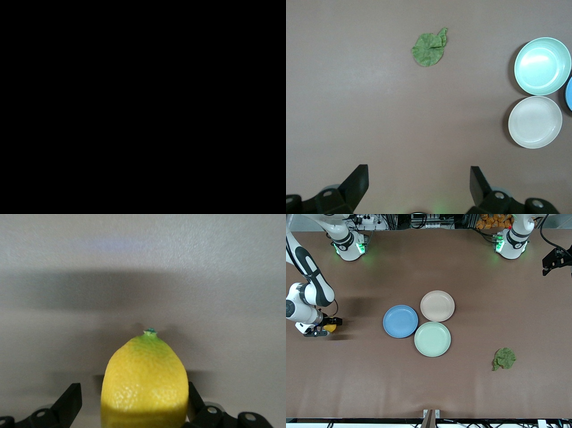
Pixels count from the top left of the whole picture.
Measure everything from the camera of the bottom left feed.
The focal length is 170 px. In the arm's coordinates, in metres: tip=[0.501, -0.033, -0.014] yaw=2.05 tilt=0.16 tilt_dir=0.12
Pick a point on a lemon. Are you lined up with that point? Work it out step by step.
Lemon: pixel (144, 381)
Spot straight below the gripper: (132, 384)
Offset right in the picture ≈ 0.015 m
Offset up in the picture ≈ 0.043 m
Picture right, in the arm's axes = (cos(yaw), sin(yaw)) = (cos(2.05), sin(2.05)) = (-0.461, 0.887)
Picture up, in the arm's axes = (-sin(yaw), cos(yaw)) = (-0.887, -0.461)
Move = offset right · picture right + offset up · picture up = 0.015 · (-0.461, 0.887) + 0.043 · (-0.887, -0.461) = (-0.045, -0.007) m
Goal = tip + move = (0.501, -0.033) + (-0.045, -0.007) = (0.456, -0.040) m
Length of the move = √((-0.045)² + (-0.007)²) = 0.046 m
Lined up (within 0.02 m)? 0.046 ≥ 0.02, so no
